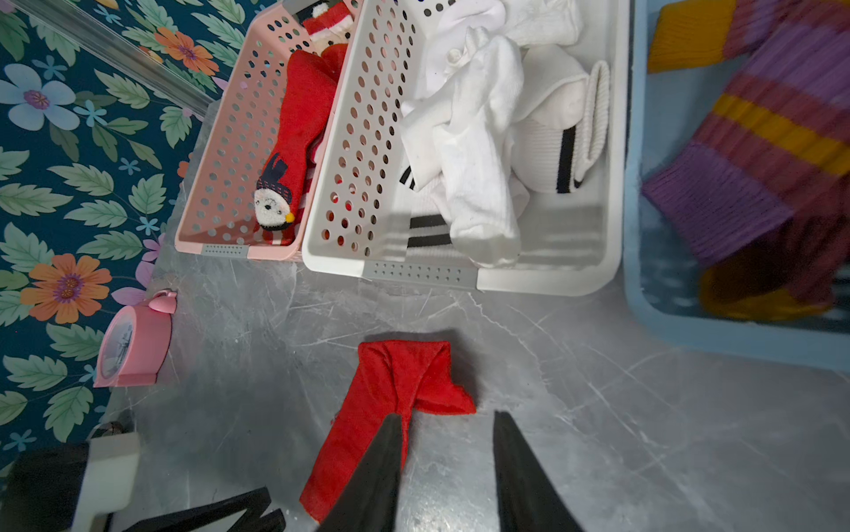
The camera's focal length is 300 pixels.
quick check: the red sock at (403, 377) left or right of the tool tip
left
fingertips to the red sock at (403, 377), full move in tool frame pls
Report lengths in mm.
left by 30, then down by 97, then forward by 110
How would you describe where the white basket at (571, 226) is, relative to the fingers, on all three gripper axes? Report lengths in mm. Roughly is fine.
right by 97, then up by 9, then forward by 146
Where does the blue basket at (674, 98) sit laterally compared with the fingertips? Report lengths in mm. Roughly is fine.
right by 164
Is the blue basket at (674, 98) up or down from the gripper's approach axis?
up
